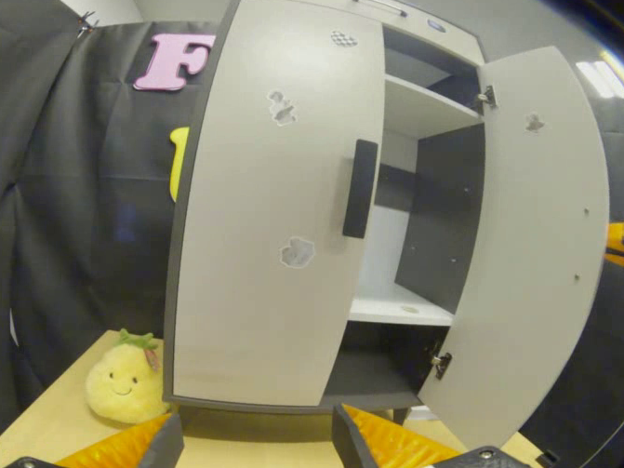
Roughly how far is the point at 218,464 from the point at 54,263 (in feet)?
2.747

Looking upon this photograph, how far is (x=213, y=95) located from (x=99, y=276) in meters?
0.789

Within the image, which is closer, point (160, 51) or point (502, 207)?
point (502, 207)

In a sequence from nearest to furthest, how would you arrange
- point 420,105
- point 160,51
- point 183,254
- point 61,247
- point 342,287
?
point 183,254
point 342,287
point 420,105
point 61,247
point 160,51

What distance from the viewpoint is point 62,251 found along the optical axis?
696mm

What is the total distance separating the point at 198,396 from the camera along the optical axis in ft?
1.329

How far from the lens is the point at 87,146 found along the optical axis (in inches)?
28.02

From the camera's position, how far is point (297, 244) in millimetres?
410

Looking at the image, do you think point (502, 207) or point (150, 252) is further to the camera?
point (150, 252)

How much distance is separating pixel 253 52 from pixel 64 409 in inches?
32.89

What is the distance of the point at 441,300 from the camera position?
0.591 m

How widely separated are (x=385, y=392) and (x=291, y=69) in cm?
69.5

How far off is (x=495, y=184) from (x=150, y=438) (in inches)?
24.21

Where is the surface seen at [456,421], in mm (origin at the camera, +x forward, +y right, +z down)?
(413, 303, 381)

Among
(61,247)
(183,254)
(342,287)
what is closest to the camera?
(183,254)

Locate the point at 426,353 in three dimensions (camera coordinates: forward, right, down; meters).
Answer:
(0.588, 0.271, 0.288)

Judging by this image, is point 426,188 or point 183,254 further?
point 426,188

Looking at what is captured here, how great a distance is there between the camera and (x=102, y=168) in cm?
74.0

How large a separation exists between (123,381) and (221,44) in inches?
26.58

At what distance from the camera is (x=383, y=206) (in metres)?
0.743

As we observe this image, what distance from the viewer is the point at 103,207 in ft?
2.479

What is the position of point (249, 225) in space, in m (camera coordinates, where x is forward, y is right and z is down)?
(0.393, -0.083, -0.013)

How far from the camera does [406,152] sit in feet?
2.408
